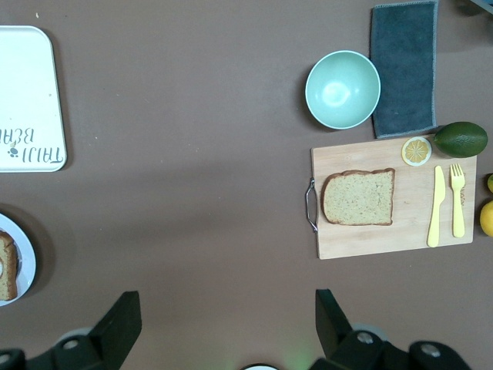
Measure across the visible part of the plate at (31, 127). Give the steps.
Physical size ≈ 26.7 cm
Endpoints: (33, 27), (33, 171)
Size in the image = 171 − 27 = 144 px
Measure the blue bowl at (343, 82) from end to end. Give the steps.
Physical size ≈ 13.4 cm
Endpoints: (315, 117), (371, 61)
Size in the image = √((371 − 315)² + (117 − 61)²) = 79 px
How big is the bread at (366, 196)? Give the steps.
Physical size ≈ 14.5 cm
Endpoints: (322, 196), (392, 196)
Size in the image = 392 − 322 = 70 px
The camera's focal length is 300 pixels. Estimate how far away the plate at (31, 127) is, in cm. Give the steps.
Depth = focal length × physical size ÷ size in the image = 300 × 26.7 ÷ 144 = 55.6 cm
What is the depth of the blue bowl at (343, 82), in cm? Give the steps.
Depth = focal length × physical size ÷ size in the image = 300 × 13.4 ÷ 79 = 50.9 cm
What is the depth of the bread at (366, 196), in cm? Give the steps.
Depth = focal length × physical size ÷ size in the image = 300 × 14.5 ÷ 70 = 62.1 cm
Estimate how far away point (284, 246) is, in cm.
63.1
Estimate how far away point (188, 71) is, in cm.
56.1
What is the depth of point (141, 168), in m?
0.59
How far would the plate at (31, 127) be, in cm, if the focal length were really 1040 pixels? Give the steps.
Depth = focal length × physical size ÷ size in the image = 1040 × 26.7 ÷ 144 = 192.8 cm
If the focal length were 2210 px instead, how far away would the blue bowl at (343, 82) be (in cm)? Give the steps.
Depth = focal length × physical size ÷ size in the image = 2210 × 13.4 ÷ 79 = 374.9 cm
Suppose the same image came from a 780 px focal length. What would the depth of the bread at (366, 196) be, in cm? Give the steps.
Depth = focal length × physical size ÷ size in the image = 780 × 14.5 ÷ 70 = 161.6 cm
